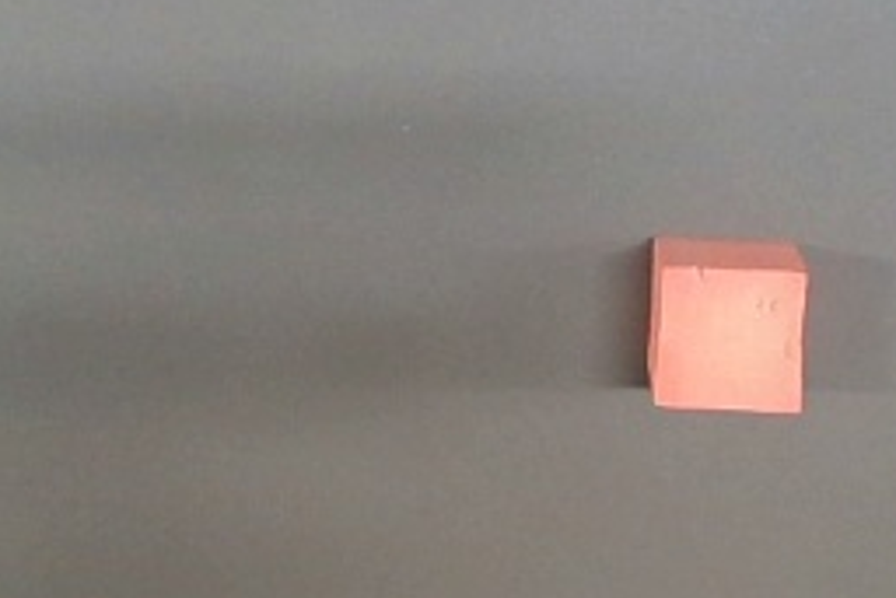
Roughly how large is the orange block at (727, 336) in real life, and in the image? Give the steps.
Actual size ≈ 7.0 cm
Edges: (725, 410), (730, 243)
Size in pixels = √((730 - 725)² + (410 - 243)²) = 167 px
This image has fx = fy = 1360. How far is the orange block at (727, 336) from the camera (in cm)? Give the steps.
Distance = focal length · actual size / size in pixels = 1360 · 7.0 / 167 = 57.0 cm
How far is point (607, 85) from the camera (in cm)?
58.9
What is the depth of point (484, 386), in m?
0.623
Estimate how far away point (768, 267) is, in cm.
55.8
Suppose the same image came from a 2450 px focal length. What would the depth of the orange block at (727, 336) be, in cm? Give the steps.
Distance = focal length · actual size / size in pixels = 2450 · 7.0 / 167 = 102.7 cm
